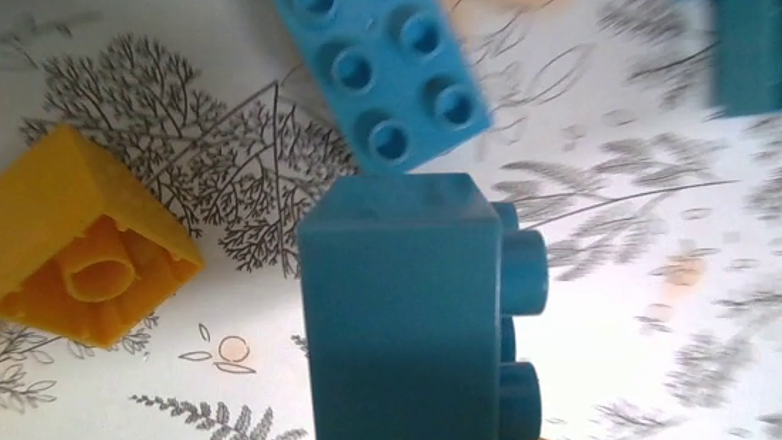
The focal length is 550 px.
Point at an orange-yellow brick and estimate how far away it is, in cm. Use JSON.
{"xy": [75, 253], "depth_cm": 11.1}
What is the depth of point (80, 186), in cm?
10.7
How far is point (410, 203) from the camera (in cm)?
6.1
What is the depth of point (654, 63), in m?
0.148
